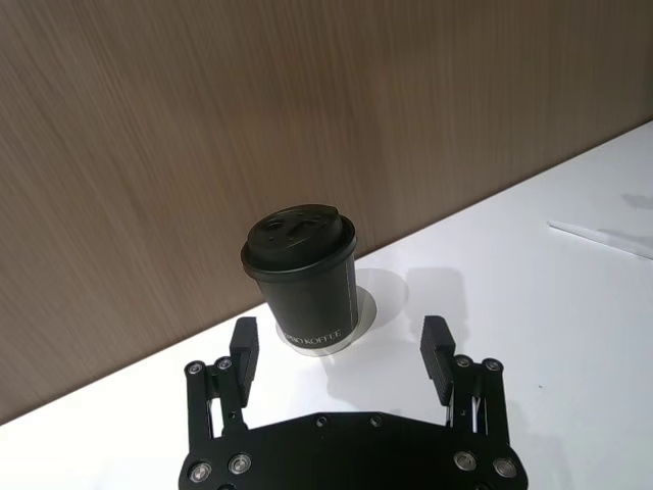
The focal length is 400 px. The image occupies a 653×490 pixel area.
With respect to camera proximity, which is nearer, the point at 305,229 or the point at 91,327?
the point at 305,229

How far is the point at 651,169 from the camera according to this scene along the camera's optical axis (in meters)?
0.476

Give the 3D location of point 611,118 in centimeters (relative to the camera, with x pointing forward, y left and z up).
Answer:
(55.9, -40.3, 18.0)

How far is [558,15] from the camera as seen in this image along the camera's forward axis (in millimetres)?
444

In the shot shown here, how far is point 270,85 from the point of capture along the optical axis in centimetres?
33.4

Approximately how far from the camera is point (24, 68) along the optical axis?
25.9 centimetres

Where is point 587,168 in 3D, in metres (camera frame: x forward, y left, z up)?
(0.513, -0.338, 0.101)

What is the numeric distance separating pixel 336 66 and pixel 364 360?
0.252 metres

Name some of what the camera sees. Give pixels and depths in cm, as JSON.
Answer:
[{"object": "long thin white straw", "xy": [603, 237], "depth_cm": 38.5}]

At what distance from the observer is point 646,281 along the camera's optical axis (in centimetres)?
32.4

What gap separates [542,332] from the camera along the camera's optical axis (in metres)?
0.301

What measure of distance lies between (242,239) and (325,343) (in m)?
0.129

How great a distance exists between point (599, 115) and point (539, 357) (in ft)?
1.410

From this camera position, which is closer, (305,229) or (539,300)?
(305,229)

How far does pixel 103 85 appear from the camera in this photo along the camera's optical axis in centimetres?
28.2

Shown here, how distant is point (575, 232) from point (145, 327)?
0.428m

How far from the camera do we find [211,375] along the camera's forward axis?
15.6 centimetres

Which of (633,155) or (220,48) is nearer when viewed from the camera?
(220,48)
